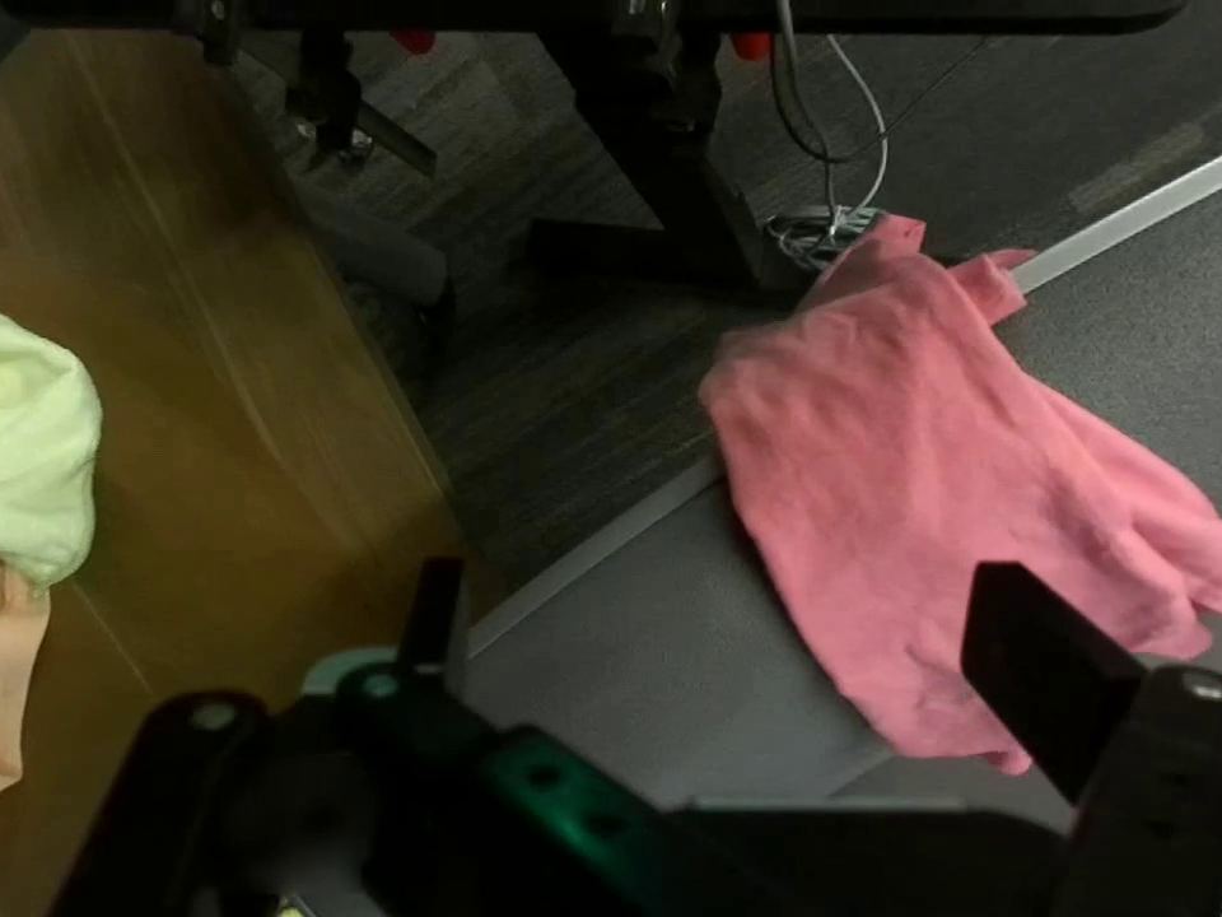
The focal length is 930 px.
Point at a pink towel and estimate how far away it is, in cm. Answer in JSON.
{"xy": [922, 466], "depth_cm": 24.6}
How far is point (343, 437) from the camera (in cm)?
73.5
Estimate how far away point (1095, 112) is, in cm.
124.0
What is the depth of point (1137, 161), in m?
1.225
